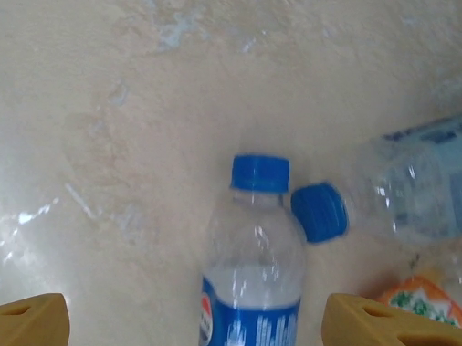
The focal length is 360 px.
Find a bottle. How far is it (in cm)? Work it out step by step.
Pixel: (255, 274)
Edge pixels: (205, 263), (303, 274)
Size in the image = √((303 − 205)² + (274 − 263)²) = 99 px
Physical size ≈ 5.2 cm
Distance = focal length × physical size / size in the image = 360 × 5.2 / 99 = 18.9 cm
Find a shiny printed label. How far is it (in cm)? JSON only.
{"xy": [250, 332], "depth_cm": 17.5}
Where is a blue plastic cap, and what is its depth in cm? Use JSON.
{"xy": [259, 173], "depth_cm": 18.2}
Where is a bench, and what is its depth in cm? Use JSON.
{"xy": [85, 99], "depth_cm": 19.8}
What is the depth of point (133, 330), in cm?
22.8
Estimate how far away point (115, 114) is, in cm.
20.2
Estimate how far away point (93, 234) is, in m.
0.213
